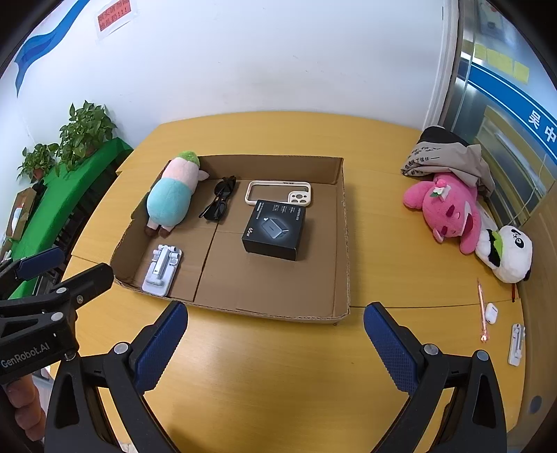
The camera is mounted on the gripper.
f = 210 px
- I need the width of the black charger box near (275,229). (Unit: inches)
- About 4.0 inches, judging by the image.
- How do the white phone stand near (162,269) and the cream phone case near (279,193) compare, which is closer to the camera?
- I'd say the white phone stand.
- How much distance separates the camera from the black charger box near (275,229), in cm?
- Somewhere near 38.7 centimetres.
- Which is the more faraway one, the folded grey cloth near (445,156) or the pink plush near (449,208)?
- The folded grey cloth is further away.
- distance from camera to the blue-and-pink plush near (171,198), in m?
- It's 0.397 metres away.
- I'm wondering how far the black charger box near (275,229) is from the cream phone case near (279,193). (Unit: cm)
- 14.3 centimetres
